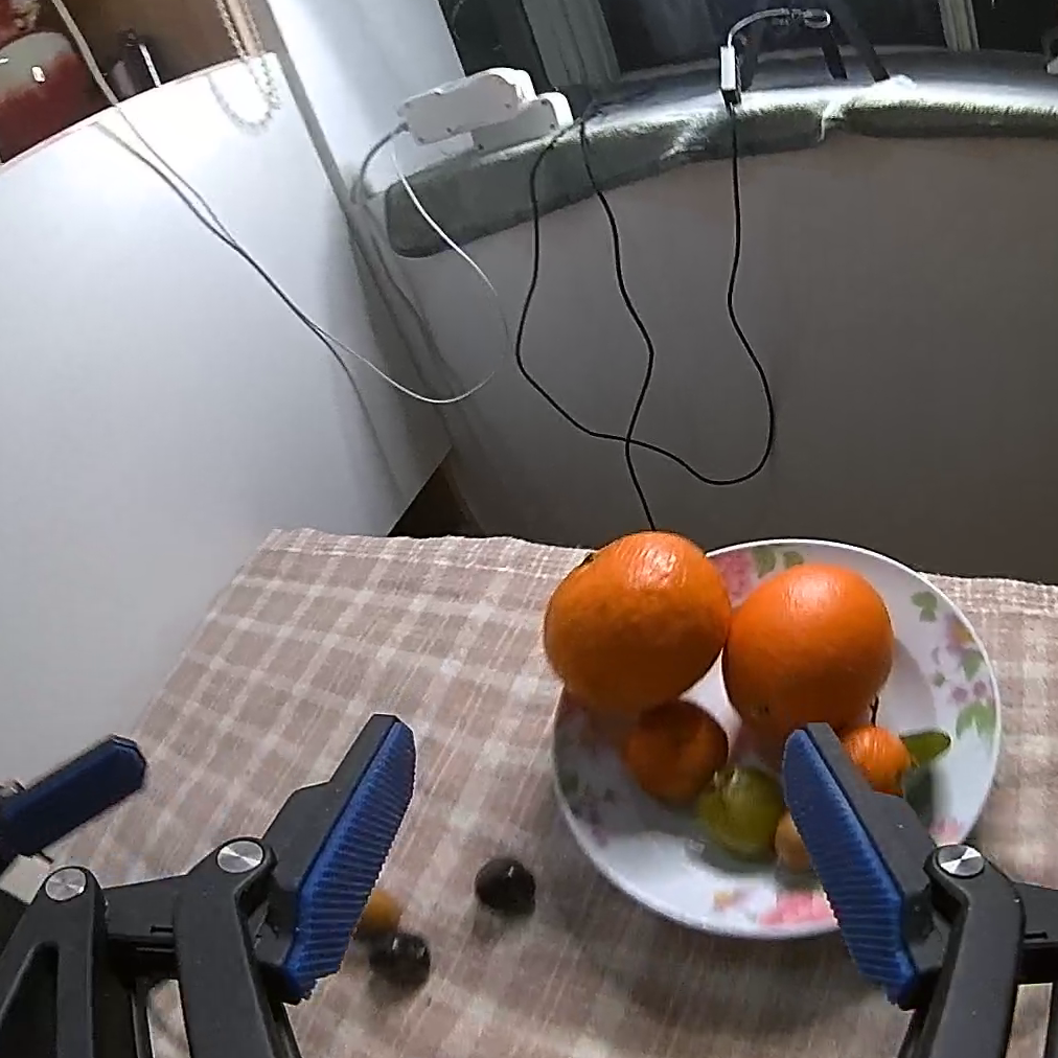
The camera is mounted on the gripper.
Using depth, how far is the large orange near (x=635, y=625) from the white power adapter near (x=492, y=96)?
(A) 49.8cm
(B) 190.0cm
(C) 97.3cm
A
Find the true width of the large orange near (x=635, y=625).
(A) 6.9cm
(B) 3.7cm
A
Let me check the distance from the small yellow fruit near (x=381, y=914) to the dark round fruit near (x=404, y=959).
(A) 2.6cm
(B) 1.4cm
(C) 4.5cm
A
